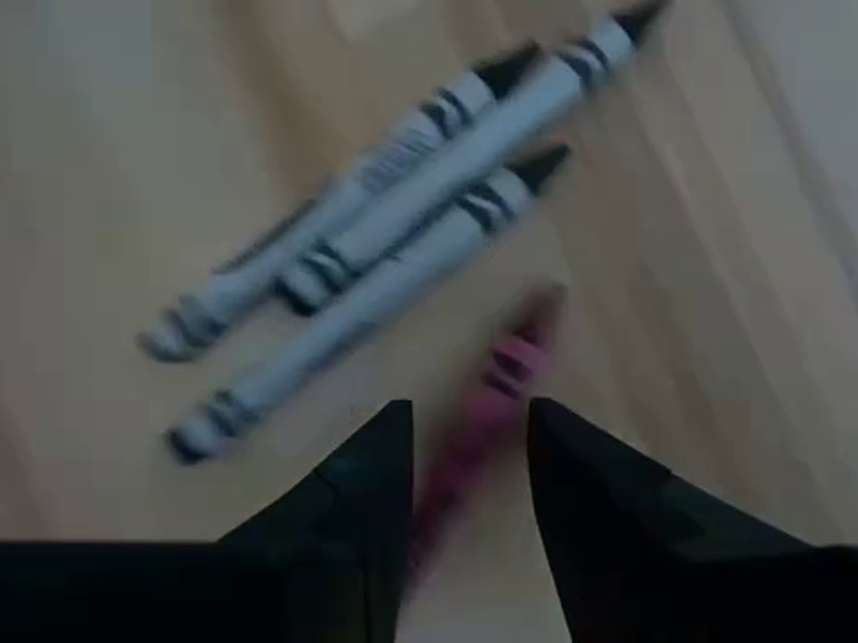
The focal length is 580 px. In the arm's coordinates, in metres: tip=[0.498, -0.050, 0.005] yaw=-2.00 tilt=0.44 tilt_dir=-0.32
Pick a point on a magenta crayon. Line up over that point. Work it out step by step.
Magenta crayon: pixel (494, 402)
Where the gripper would land: (470, 420)
Error right in the picture: about 0.005 m
Error up in the picture: about 0.003 m
Picture right, in the arm's axes = (cos(yaw), sin(yaw)) = (cos(-2.00), sin(-2.00)) = (-0.416, -0.909)
Picture up, in the arm's axes = (-sin(yaw), cos(yaw)) = (0.909, -0.416)
Move = error right * picture right + error up * picture up = 0.005 * (-0.416, -0.909) + 0.003 * (0.909, -0.416) = (0.001, -0.006) m
Goal = tip + move = (0.498, -0.050) + (0.001, -0.006) = (0.499, -0.056) m
Distance to move = sqrt(0.001^2 + (-0.006)^2) = 0.006 m
Lined up to begin with (within 0.02 m)? 0.006 < 0.02, so yes
